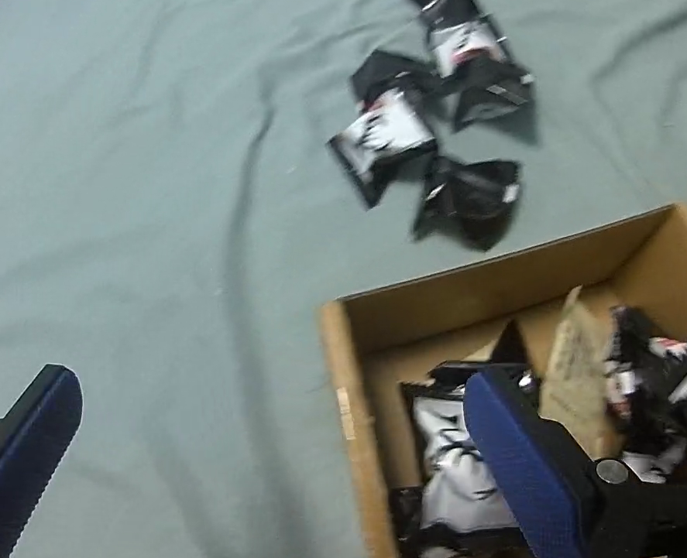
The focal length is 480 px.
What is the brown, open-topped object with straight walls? It is a cardboard box.
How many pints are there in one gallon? Eight pints
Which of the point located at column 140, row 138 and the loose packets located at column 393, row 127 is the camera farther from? point located at column 140, row 138
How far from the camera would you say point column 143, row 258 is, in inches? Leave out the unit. 11.0
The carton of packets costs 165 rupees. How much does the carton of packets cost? It costs 165 rupees.
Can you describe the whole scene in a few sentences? A pale green, slightly wrinkled cloth covers the surface, with a few small black and white wrapped packets lying on it near the top. An open brown box at the lower right holds more packets. Two blue and black gripper fingers reach in from the lower edges of the photo.
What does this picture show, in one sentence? A gripper is held over a pale green cloth with small black and white packets, some loose and some inside an open cardboard box.
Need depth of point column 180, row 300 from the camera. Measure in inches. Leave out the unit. 10.4
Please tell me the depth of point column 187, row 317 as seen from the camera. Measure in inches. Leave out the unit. 10.2
